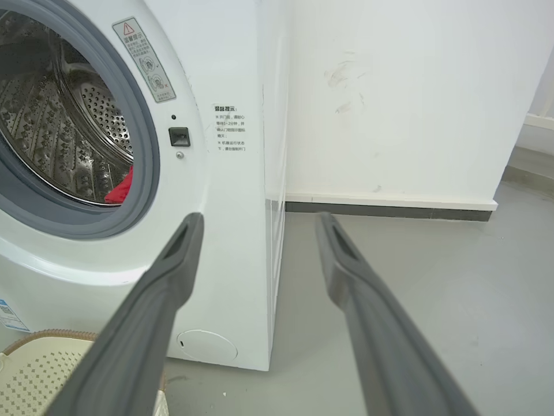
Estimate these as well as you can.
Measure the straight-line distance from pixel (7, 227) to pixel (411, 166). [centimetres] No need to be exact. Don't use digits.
One hundred two centimetres
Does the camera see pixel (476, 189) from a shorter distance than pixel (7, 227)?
No
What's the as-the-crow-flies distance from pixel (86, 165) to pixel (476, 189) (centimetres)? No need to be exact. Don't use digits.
One hundred fifteen centimetres
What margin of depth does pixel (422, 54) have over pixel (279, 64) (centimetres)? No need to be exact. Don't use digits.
Thirty-five centimetres
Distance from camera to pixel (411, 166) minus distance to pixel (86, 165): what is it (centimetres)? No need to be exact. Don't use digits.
Twenty-four centimetres
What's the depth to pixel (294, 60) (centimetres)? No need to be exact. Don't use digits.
Seventy-eight centimetres
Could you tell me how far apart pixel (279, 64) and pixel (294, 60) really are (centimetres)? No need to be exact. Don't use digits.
Forty-one centimetres
